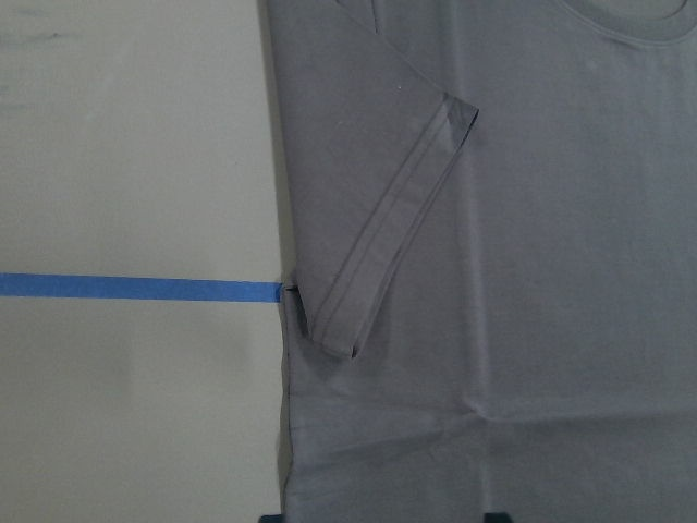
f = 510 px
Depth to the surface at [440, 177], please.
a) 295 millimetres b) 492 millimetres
a) 295 millimetres
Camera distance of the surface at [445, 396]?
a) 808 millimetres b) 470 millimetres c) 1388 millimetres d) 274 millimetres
d) 274 millimetres
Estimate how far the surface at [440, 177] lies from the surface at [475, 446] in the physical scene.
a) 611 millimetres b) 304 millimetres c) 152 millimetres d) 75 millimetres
c) 152 millimetres
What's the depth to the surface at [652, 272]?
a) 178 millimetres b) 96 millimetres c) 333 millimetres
c) 333 millimetres
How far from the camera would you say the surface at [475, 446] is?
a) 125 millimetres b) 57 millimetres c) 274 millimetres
c) 274 millimetres
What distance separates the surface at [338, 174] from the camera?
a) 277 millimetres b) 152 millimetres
a) 277 millimetres
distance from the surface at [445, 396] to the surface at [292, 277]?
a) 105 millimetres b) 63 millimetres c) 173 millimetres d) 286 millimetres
a) 105 millimetres
